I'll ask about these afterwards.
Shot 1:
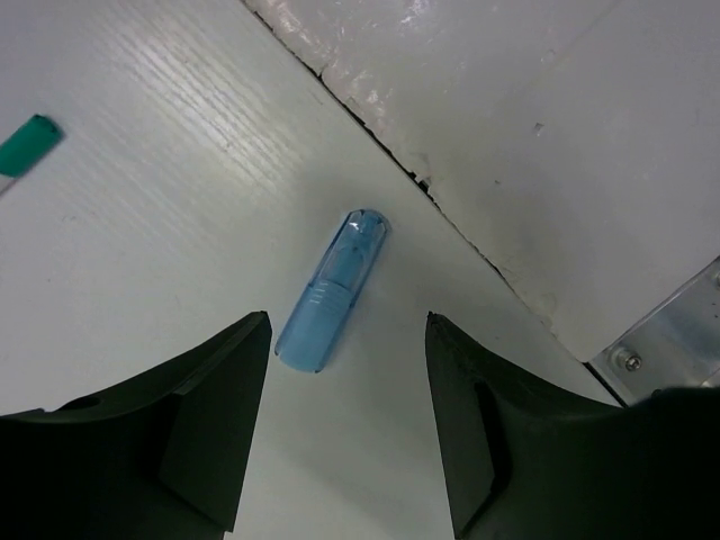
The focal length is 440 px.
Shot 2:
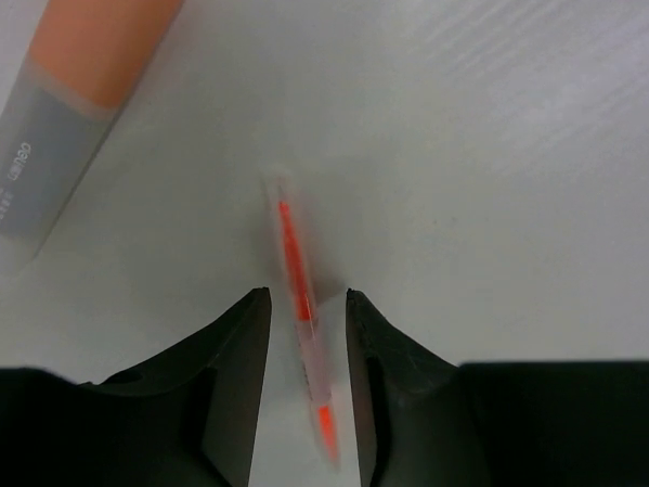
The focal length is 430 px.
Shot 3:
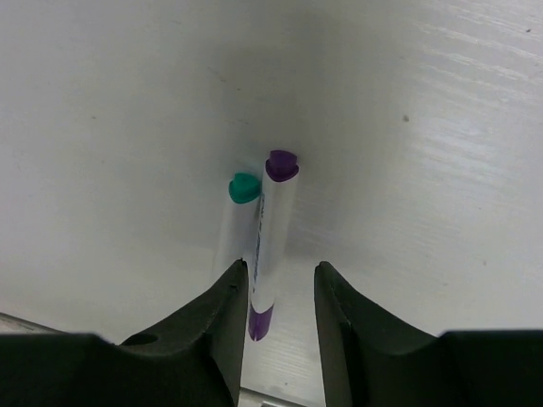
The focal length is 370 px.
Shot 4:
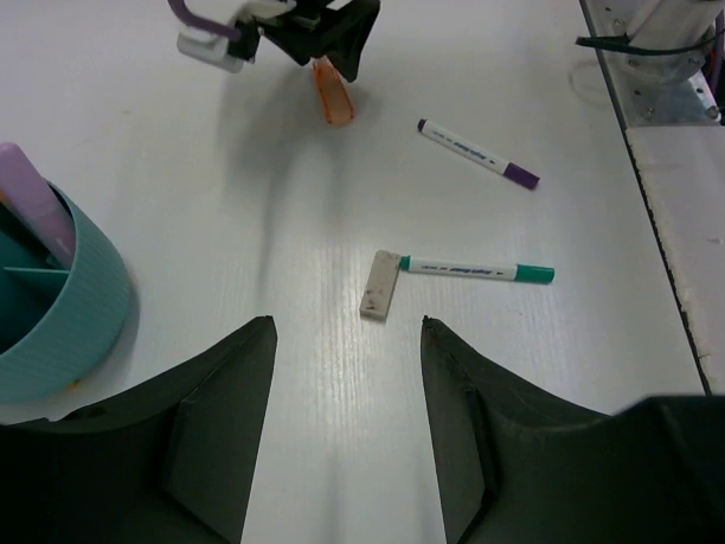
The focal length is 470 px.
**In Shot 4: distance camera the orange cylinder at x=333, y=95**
Roughly 453 millimeters.

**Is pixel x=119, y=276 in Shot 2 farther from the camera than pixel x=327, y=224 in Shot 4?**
Nope.

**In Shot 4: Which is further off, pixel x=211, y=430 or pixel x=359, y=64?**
Pixel x=359, y=64.

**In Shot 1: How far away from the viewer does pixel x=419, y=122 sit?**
Roughly 194 millimeters.

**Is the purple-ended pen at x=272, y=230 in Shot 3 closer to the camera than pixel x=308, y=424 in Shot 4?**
Yep.

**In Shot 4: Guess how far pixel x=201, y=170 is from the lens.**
Roughly 427 millimeters.

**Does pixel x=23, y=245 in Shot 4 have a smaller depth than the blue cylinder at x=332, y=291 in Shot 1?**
Nope.

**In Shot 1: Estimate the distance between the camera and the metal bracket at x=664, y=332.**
Roughly 212 millimeters.

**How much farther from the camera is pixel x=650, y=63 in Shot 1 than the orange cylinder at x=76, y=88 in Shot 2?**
76 millimeters.

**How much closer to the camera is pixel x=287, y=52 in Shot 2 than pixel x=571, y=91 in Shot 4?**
343 millimeters.

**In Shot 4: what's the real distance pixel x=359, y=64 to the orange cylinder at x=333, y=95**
Roughly 56 millimeters.

